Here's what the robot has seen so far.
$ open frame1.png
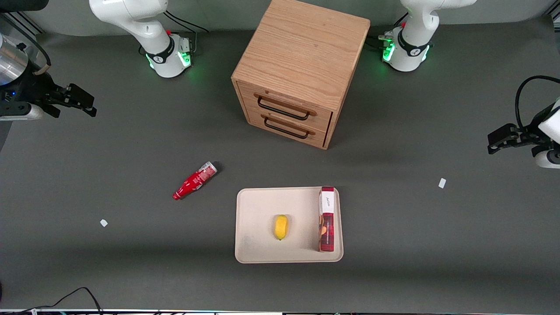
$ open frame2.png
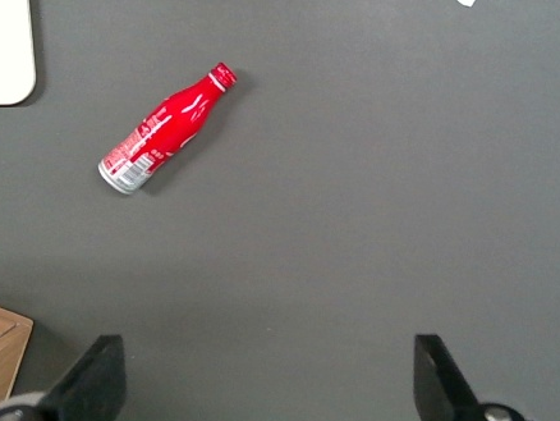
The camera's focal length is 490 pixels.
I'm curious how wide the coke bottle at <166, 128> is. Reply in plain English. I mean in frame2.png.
Around 5.0 cm, I'd say.
